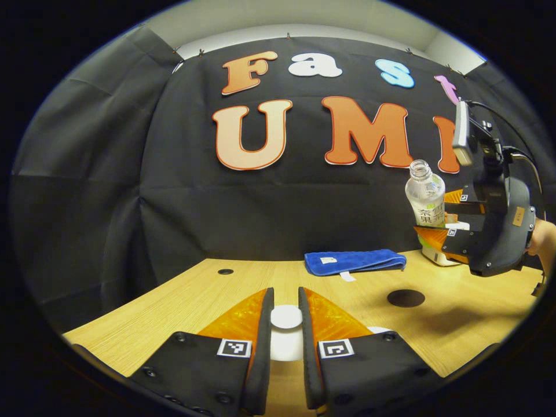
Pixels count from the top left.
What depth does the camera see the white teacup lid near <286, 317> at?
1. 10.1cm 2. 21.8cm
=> 1. 10.1cm
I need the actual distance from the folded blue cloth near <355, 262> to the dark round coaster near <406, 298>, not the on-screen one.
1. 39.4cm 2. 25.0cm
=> 2. 25.0cm
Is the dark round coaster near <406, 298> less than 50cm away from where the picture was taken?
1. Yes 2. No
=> 1. Yes
